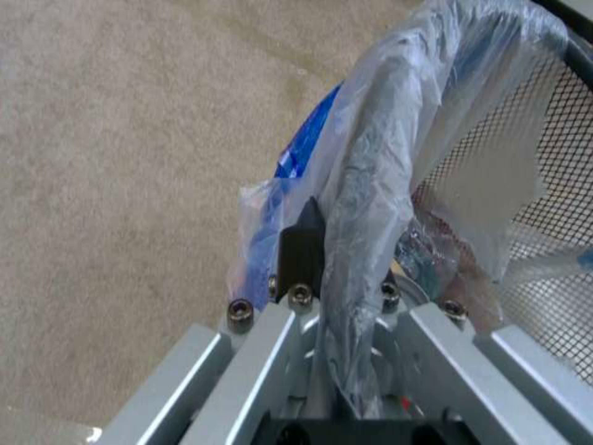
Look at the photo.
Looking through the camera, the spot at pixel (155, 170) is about 50 centimeters away.
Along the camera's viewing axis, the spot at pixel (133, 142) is 50 centimeters out.
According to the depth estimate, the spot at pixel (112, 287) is 42 centimeters from the camera.
